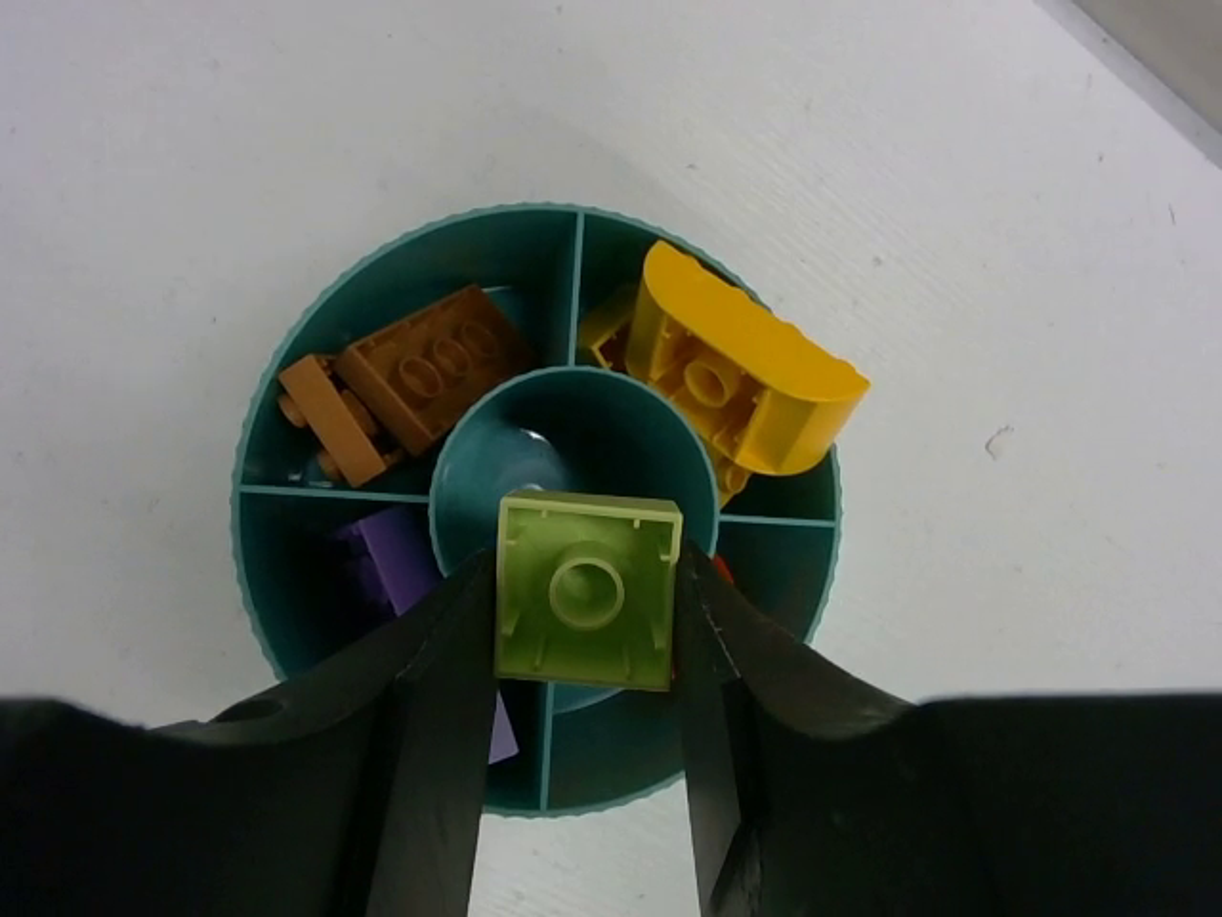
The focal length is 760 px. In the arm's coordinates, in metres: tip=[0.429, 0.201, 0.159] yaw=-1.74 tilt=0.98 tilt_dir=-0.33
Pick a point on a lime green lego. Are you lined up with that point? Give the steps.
Lime green lego: at (587, 562)
Where the gripper would land if lowered straight down: (588, 561)
Error right in the picture ≈ -0.003 m
Error up in the picture ≈ 0.000 m
Picture right, in the arm's axes = (cos(yaw), sin(yaw)) = (cos(-1.74), sin(-1.74)) = (-0.168, -0.986)
Picture up, in the arm's axes = (-sin(yaw), cos(yaw)) = (0.986, -0.168)
Move = error right * picture right + error up * picture up = -0.003 * (-0.168, -0.986) + 0.000 * (0.986, -0.168) = (0.001, 0.003) m
New position = tip + move = (0.429, 0.201) + (0.001, 0.003) = (0.430, 0.204) m
Distance to move = sqrt(0.001^2 + 0.003^2) = 0.003 m
Lined up (within 0.02 m)? 0.003 < 0.02, so yes
